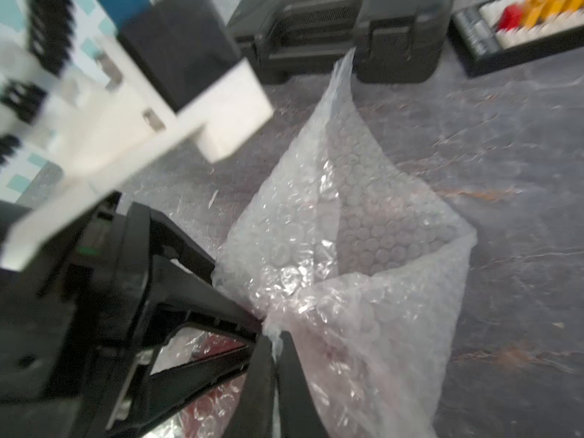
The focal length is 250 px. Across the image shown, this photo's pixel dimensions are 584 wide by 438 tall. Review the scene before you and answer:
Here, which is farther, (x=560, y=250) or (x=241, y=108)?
(x=560, y=250)

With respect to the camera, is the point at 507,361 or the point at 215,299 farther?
the point at 507,361

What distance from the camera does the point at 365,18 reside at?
0.22 meters

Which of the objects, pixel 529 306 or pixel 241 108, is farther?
pixel 529 306

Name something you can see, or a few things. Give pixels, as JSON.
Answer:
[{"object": "bubble wrap", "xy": [369, 242]}, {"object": "red mug", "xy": [207, 413]}]

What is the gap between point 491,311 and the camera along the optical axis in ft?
0.56

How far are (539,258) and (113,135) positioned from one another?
0.25 m

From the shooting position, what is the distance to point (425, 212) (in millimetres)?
206

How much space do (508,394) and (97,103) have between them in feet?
0.80

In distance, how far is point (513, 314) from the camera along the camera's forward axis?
6.57 inches

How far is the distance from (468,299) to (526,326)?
31 mm

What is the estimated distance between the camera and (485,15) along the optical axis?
23.7 centimetres

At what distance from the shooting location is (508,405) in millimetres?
151

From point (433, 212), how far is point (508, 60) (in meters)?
0.15

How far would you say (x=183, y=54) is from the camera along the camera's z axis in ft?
0.26

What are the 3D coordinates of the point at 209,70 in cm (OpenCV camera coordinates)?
(-2.9, -4.9, 8.3)

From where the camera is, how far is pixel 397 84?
262mm

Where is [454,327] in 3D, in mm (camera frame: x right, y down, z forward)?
(107, 67, 171)
